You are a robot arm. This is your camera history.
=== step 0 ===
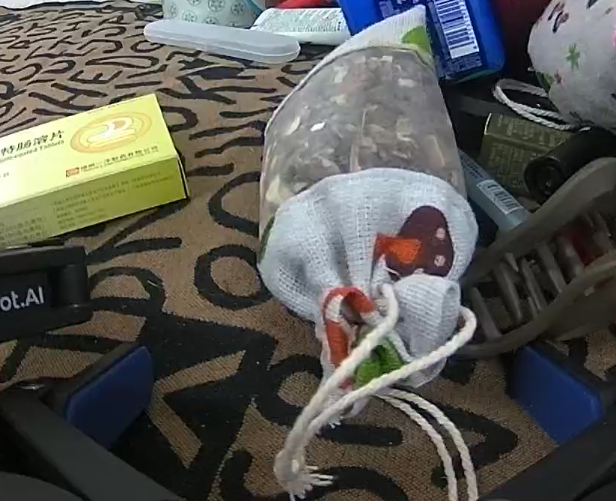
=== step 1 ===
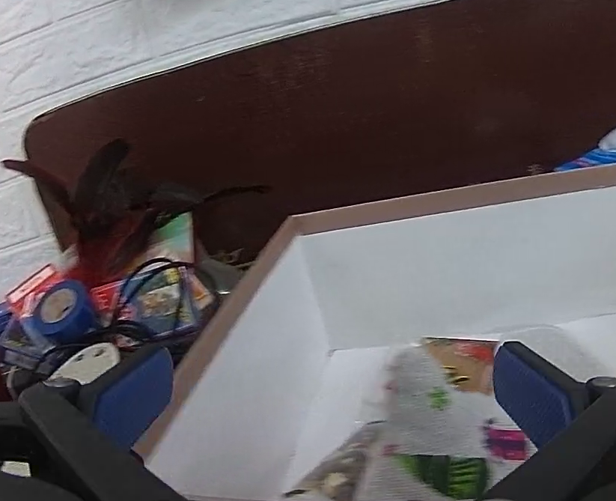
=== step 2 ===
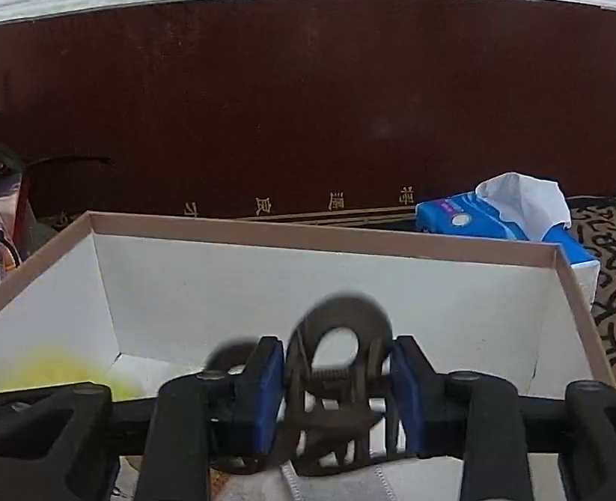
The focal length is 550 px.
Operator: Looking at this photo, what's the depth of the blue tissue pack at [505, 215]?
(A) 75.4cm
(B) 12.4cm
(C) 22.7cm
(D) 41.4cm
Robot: (D) 41.4cm
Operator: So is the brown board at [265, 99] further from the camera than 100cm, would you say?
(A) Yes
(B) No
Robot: (B) No
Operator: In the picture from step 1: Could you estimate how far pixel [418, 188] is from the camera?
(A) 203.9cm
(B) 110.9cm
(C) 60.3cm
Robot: (C) 60.3cm
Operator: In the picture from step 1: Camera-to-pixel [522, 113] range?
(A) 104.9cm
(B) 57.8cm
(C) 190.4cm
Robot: (B) 57.8cm
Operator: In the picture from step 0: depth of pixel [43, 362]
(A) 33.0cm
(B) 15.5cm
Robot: (B) 15.5cm
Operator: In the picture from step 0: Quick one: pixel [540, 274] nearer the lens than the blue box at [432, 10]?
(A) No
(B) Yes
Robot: (B) Yes
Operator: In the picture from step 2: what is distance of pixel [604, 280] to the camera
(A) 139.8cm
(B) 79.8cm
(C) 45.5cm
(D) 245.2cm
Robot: (C) 45.5cm
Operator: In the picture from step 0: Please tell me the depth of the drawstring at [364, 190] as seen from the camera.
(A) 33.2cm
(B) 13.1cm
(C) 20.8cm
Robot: (B) 13.1cm
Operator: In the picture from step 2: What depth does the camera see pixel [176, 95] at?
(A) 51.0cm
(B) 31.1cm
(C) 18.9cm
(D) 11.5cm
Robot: (A) 51.0cm
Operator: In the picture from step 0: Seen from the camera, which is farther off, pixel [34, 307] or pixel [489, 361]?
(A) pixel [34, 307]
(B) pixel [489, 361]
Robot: (B) pixel [489, 361]
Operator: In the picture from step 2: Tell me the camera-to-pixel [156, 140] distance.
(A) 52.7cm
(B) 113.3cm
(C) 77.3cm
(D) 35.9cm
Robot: (A) 52.7cm
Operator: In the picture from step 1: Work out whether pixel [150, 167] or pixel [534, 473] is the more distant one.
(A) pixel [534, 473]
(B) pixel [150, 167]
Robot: (B) pixel [150, 167]
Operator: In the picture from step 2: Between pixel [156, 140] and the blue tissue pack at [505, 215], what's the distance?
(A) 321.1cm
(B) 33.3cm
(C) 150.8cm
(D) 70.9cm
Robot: (B) 33.3cm
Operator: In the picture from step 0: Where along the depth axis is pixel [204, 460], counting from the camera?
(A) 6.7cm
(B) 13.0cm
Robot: (B) 13.0cm
